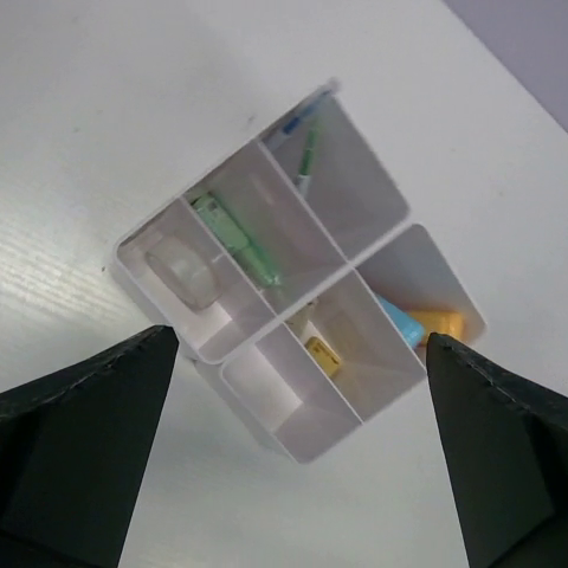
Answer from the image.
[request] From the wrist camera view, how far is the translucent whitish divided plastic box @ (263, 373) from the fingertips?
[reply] About 232 millimetres.
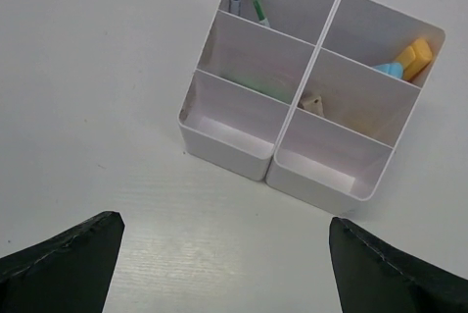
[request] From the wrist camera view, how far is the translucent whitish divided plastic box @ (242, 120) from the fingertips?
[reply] About 259 millimetres.
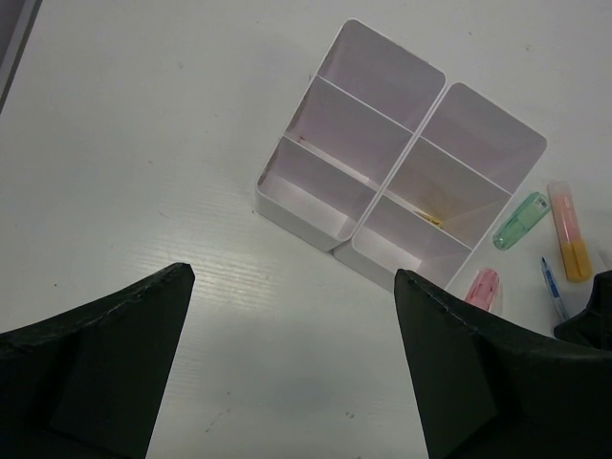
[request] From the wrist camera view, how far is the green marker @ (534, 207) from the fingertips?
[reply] About 385 millimetres.
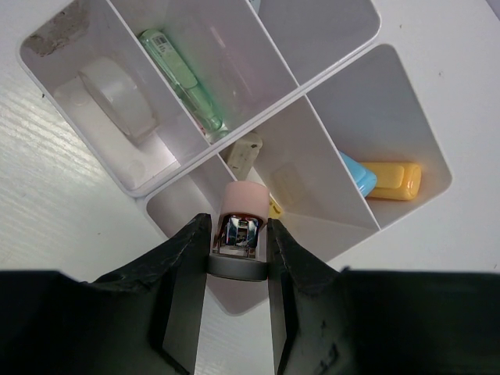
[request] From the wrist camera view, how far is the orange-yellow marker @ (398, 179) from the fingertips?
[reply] About 104 millimetres.
